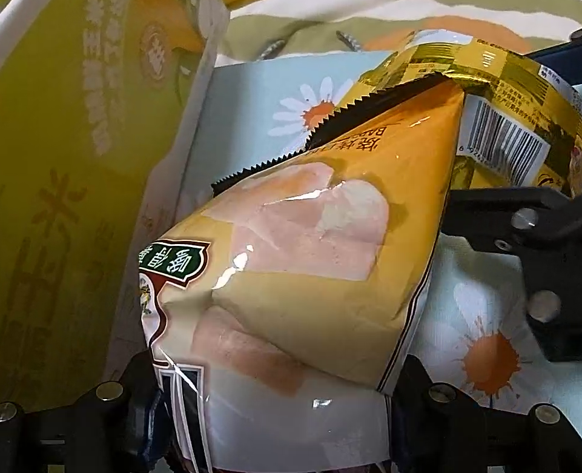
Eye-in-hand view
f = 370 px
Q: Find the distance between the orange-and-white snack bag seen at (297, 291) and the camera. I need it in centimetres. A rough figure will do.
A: Roughly 7 centimetres from the viewpoint.
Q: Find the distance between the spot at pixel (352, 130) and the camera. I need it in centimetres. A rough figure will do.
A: Roughly 8 centimetres from the viewpoint.
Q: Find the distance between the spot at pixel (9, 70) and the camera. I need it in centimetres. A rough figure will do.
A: Roughly 7 centimetres from the viewpoint.
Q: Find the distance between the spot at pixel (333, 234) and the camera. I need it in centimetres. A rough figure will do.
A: Roughly 7 centimetres from the viewpoint.
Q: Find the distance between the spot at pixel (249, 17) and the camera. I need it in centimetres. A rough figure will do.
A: Roughly 46 centimetres from the viewpoint.
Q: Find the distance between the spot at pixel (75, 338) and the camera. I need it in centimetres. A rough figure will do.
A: Roughly 10 centimetres from the viewpoint.
